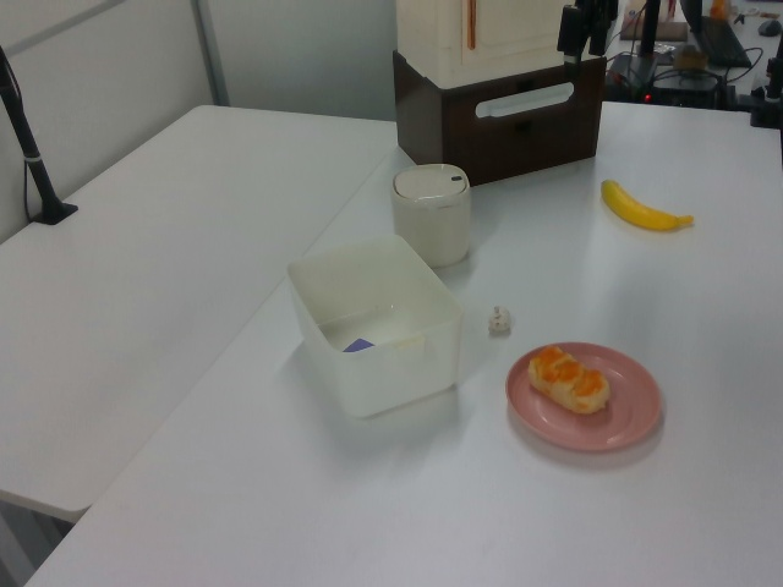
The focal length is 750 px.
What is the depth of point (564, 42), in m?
1.009
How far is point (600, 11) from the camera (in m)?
1.005
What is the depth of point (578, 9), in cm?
98.0
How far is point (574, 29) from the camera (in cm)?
98.3
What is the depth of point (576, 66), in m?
1.034
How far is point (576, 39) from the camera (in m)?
0.990
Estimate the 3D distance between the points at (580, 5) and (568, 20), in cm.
3.4
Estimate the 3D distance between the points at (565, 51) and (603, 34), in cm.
11.9
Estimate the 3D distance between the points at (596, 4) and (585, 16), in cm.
2.8
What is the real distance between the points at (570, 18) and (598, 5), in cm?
6.8
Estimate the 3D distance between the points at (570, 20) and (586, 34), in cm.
4.1
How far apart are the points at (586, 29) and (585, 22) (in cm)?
1.0
